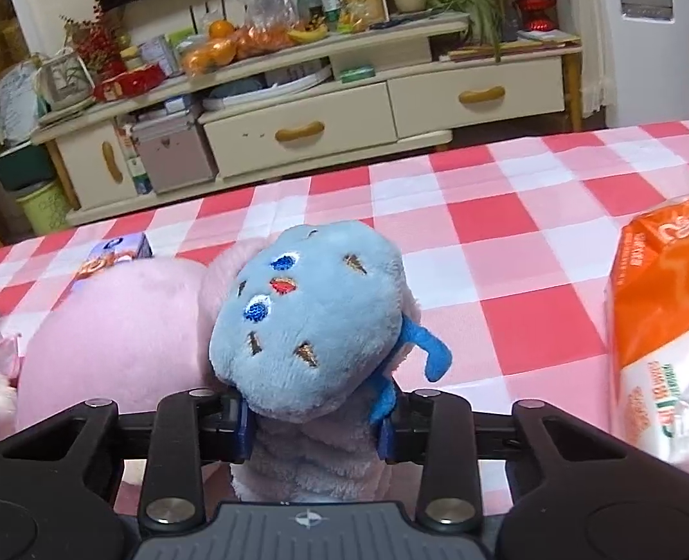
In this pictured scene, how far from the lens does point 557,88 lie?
123.4 centimetres

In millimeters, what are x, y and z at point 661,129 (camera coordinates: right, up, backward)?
(303, 137, -367)

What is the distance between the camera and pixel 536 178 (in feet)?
1.14

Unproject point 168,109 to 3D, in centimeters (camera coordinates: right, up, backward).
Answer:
(-48.2, 46.9, -120.7)

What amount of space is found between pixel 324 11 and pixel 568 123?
81.2cm

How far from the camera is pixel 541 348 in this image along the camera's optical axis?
8.57 inches

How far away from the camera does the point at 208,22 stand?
1.30 m

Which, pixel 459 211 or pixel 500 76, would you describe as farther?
pixel 500 76

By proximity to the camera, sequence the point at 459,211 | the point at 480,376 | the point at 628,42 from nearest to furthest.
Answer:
the point at 480,376 < the point at 459,211 < the point at 628,42

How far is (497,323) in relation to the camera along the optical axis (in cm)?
23.9

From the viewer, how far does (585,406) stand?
184mm

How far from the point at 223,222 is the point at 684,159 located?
400 millimetres

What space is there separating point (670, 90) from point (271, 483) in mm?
1498

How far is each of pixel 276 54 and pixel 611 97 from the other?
97.9 cm

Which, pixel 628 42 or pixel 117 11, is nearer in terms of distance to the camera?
pixel 628 42

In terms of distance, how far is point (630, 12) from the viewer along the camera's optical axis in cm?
102.3

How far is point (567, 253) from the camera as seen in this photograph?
0.887 feet
